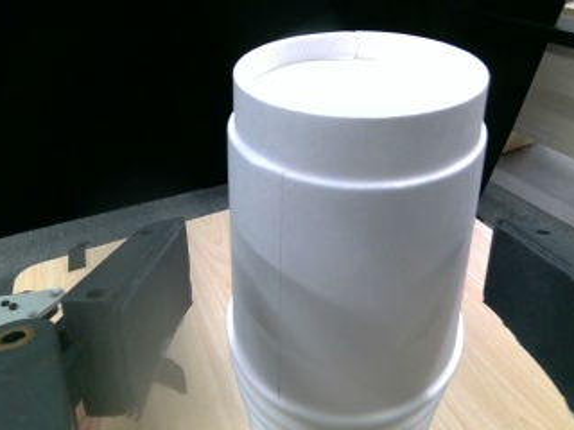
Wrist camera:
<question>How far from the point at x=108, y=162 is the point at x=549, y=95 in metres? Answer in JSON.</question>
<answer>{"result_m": 1.6}</answer>
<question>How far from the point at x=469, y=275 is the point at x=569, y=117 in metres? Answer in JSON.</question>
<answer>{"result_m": 1.3}</answer>
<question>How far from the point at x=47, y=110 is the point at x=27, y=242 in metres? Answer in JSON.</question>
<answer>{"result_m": 0.8}</answer>
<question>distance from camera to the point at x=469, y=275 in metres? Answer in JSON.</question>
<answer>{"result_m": 0.5}</answer>
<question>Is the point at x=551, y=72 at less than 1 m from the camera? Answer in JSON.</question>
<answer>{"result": false}</answer>
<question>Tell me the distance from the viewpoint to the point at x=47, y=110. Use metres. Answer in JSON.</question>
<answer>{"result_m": 1.0}</answer>
